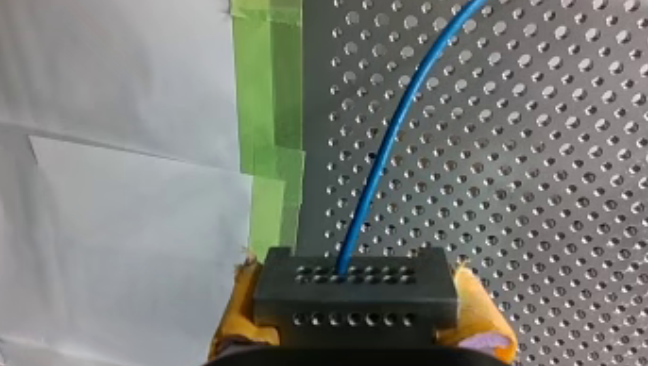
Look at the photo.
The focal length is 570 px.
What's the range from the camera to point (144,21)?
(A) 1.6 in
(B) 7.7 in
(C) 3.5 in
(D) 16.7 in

(D) 16.7 in

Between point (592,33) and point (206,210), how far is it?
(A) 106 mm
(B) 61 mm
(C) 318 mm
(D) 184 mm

(C) 318 mm

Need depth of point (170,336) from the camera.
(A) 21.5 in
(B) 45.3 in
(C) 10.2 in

(A) 21.5 in

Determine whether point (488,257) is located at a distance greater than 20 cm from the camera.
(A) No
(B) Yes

(B) Yes

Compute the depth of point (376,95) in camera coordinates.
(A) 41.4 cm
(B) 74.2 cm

(A) 41.4 cm

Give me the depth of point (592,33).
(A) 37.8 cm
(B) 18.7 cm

(A) 37.8 cm

